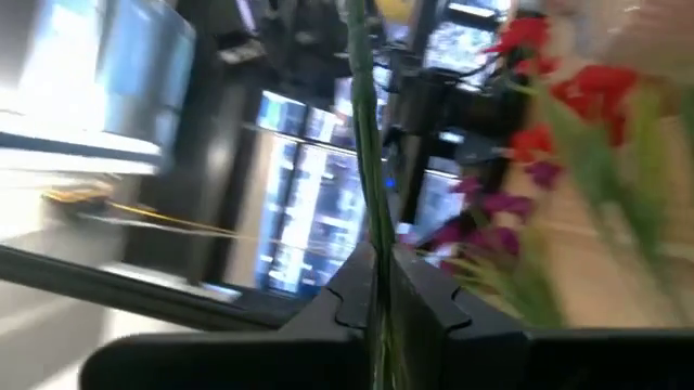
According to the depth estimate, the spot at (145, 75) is 9.8 ft from the camera.
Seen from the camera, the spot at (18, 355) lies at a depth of 8.0 ft.
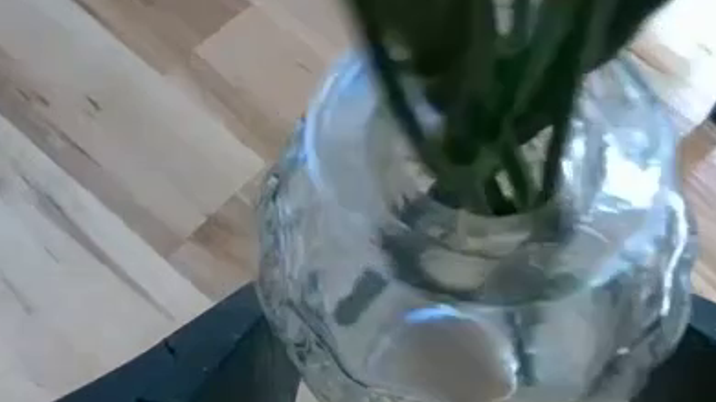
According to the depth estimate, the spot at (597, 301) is 0.2 ft from the camera.
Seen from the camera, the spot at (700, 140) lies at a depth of 0.6 ft.
